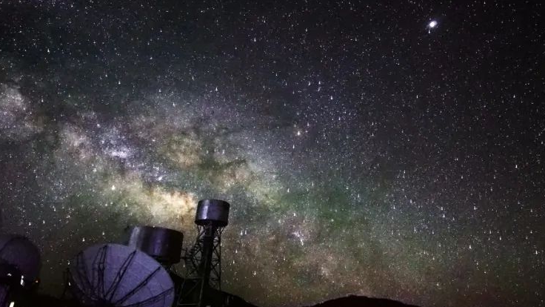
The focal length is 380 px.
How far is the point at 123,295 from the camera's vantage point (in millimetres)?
16896

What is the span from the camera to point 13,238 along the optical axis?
24.3 m

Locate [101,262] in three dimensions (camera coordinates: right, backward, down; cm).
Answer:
(-689, -1647, 435)

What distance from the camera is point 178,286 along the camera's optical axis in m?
33.4

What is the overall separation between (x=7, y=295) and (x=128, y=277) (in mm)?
4563

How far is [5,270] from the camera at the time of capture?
73.6 feet

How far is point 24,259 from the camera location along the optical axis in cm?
2420

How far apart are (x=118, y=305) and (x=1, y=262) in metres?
10.2

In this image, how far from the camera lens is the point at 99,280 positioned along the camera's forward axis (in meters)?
16.4

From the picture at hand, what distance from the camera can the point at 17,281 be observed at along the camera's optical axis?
17.4 meters

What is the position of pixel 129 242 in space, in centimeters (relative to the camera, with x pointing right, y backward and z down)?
(-1023, -2882, 621)

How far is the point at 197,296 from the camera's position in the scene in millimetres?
28950

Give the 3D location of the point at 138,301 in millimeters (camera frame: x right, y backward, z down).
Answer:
(-5702, -17300, 6236)

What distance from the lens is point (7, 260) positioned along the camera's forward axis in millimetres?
23256
